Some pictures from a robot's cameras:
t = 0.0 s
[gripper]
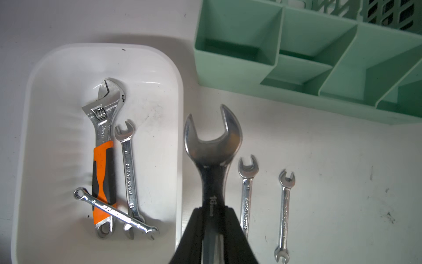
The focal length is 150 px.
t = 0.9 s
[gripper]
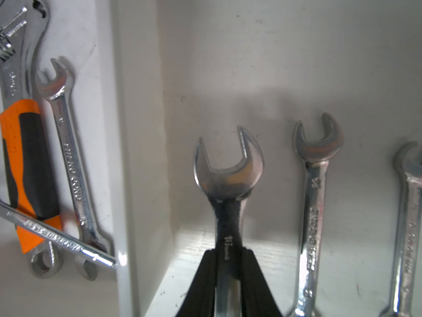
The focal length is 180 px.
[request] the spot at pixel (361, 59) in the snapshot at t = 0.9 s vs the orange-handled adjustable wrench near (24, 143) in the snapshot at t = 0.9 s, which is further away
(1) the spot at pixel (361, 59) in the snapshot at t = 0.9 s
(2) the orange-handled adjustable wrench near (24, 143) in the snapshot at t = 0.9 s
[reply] 2
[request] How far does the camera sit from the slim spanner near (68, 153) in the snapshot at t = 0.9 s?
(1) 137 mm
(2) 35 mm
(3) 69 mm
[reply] 1
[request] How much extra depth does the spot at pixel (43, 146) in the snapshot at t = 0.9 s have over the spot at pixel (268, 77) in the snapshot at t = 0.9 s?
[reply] 26 mm.
